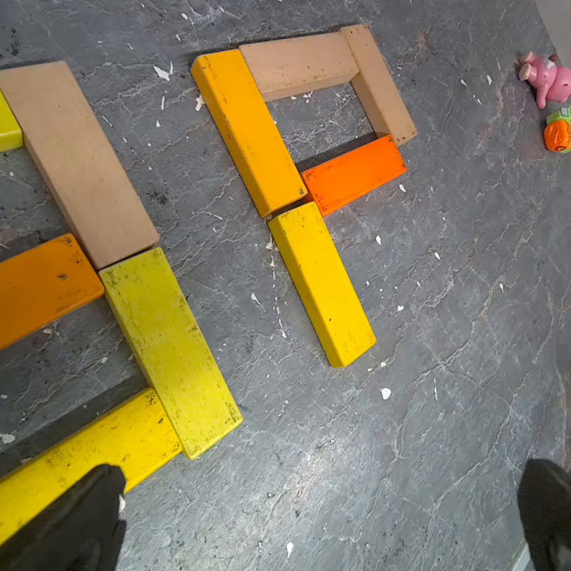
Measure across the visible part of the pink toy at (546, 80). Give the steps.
Physical span ≈ 6.5 cm
Edges: (522, 60), (567, 98)
Span in the image = sqrt((567 - 522)^2 + (98 - 60)^2) = 59 px
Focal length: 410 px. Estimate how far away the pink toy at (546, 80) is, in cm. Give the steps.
Distance from the camera = focal length * physical span / span in the image = 410 * 6.5 / 59 = 45.2 cm
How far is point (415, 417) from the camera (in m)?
0.274
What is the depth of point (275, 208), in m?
0.235
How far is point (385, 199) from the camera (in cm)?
30.3
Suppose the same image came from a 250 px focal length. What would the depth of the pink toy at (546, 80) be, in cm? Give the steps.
Distance from the camera = focal length * physical span / span in the image = 250 * 6.5 / 59 = 27.5 cm
